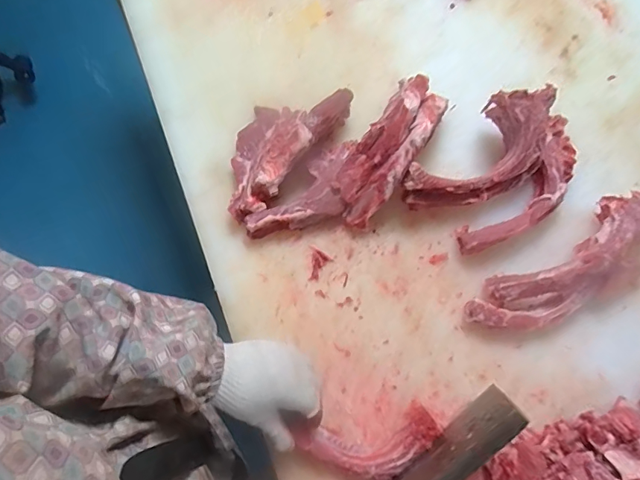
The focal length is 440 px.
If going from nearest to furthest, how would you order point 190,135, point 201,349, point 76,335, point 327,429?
1. point 76,335
2. point 201,349
3. point 327,429
4. point 190,135

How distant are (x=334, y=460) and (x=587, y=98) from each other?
61.5 cm

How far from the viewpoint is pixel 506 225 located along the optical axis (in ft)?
1.926

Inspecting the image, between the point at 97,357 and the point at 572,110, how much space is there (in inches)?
27.22

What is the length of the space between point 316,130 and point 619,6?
1.728 ft

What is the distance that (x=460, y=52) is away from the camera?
688 millimetres

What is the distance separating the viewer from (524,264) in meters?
0.625

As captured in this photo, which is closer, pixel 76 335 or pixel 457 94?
pixel 76 335

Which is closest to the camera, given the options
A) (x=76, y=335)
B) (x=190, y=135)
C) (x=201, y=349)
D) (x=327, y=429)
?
(x=76, y=335)

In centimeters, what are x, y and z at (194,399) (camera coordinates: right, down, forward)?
(-12.2, 15.4, 41.6)

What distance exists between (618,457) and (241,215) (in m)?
0.537

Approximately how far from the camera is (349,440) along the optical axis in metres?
0.569

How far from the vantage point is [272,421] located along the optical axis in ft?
1.637

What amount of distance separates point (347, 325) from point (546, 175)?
336 millimetres

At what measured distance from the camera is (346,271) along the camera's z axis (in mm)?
616

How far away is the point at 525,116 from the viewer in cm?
57.1

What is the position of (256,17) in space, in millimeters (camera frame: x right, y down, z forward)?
(-102, -353, 692)

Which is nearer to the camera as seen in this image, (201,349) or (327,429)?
(201,349)

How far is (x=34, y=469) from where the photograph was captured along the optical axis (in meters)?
0.238

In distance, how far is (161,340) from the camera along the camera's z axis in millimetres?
402

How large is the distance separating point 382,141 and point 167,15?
0.406 metres

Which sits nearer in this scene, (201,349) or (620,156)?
(201,349)

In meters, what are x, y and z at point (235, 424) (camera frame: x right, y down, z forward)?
(-0.180, 0.387, 0.911)
